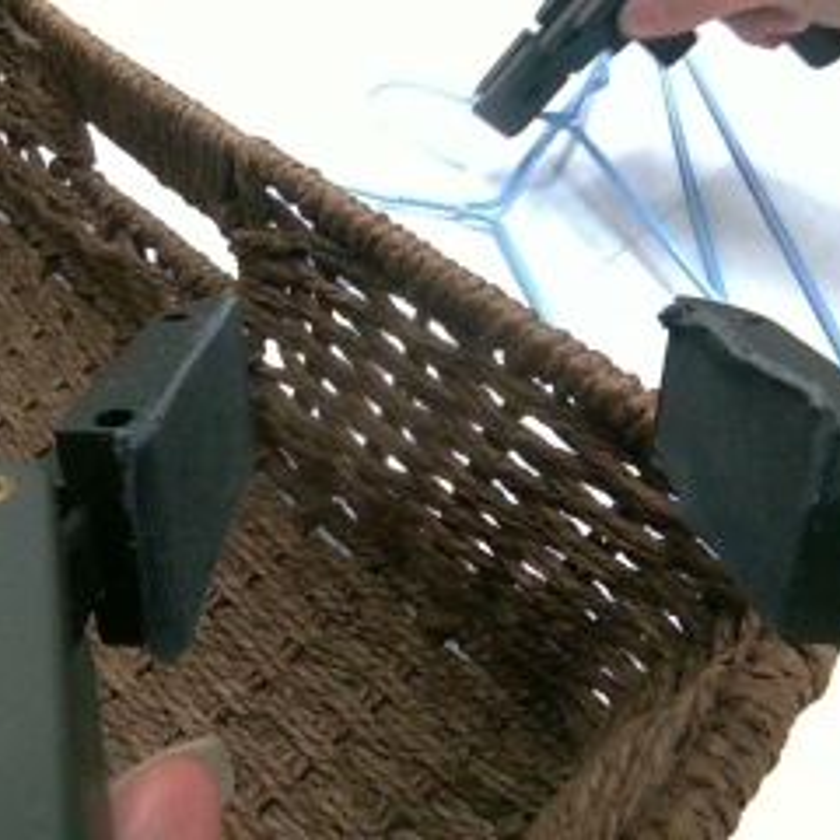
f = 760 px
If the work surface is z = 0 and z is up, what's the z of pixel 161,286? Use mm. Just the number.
51
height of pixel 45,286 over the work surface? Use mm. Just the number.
0
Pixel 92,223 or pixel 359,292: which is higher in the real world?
pixel 359,292
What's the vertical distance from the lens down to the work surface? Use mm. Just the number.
215
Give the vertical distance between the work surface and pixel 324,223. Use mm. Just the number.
108
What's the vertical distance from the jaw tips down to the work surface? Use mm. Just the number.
132
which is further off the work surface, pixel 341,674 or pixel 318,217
pixel 318,217
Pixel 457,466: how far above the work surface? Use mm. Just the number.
73
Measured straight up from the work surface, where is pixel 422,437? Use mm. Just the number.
73
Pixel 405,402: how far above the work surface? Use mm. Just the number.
78
